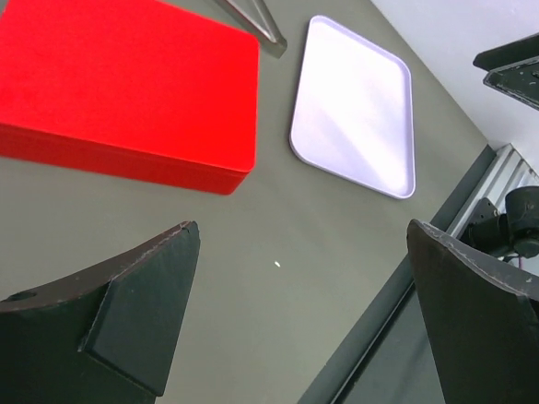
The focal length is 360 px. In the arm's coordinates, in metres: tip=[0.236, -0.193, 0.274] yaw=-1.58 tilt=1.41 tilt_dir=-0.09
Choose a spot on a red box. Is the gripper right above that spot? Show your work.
Red box: pixel (123, 85)
Spot straight below the gripper: (188, 319)
Offset right in the picture: about -0.108 m
Offset up in the picture: about 0.194 m
Picture right, in the arm's axes = (cos(yaw), sin(yaw)) = (cos(-1.58), sin(-1.58)) = (-0.009, -1.000)
Picture up, in the arm's axes = (-sin(yaw), cos(yaw)) = (1.000, -0.009)
Move = offset right * picture right + offset up * picture up = -0.108 * (-0.009, -1.000) + 0.194 * (1.000, -0.009) = (0.195, 0.106) m
Target = tip + move = (0.236, -0.193) + (0.195, 0.106) = (0.431, -0.087) m
Length of the move = sqrt(0.195^2 + 0.106^2) = 0.222 m
Lined up (within 0.02 m)? 0.222 >= 0.02, so no
